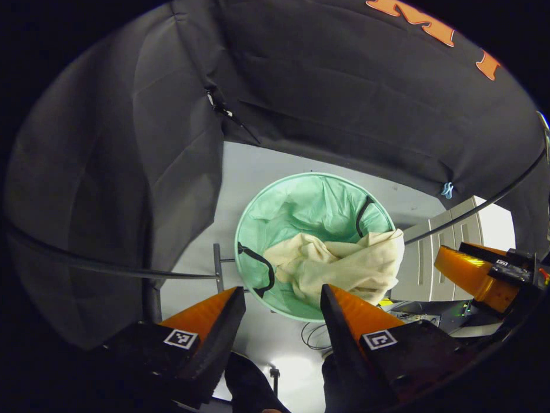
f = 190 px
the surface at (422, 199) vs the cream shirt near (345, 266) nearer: the cream shirt near (345, 266)
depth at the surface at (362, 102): 59.2 cm
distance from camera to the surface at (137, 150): 48.4 cm
